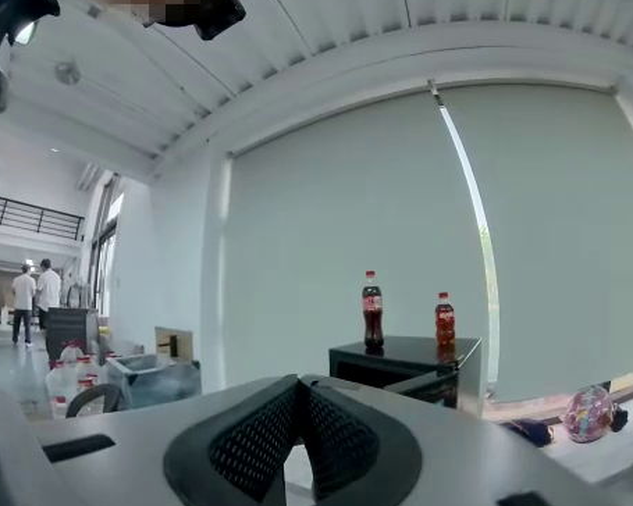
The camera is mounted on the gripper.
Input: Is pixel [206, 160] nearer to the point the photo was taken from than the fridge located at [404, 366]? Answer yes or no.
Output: no
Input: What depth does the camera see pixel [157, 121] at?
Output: 1.51 meters from the camera.
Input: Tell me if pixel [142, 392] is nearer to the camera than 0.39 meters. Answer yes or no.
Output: no
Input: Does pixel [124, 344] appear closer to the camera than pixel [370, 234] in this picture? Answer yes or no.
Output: no
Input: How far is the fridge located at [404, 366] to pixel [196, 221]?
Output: I'd say 1.61 meters.
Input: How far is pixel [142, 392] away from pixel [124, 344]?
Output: Looks like 1.63 meters.
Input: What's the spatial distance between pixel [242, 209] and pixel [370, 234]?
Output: I get 0.98 meters.
